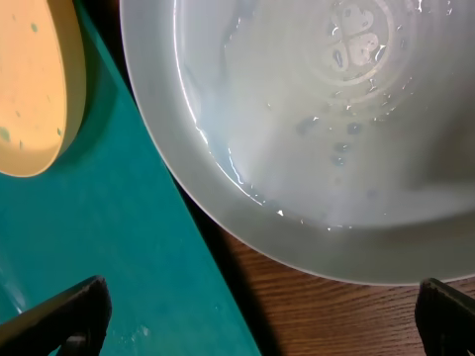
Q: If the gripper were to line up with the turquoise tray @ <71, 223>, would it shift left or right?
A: Left, that's it.
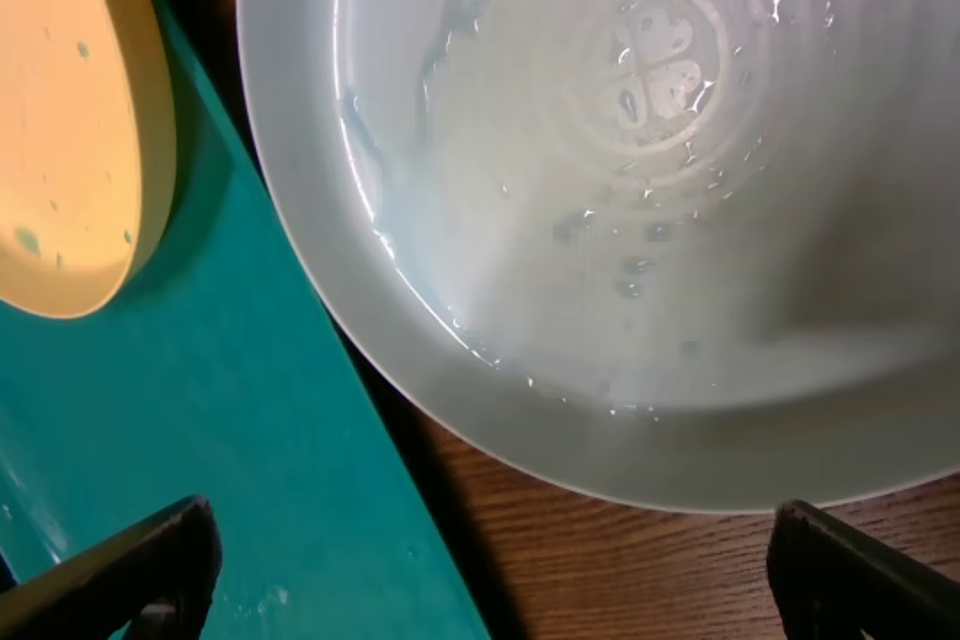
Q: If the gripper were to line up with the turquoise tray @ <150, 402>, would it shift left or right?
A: Left, that's it.
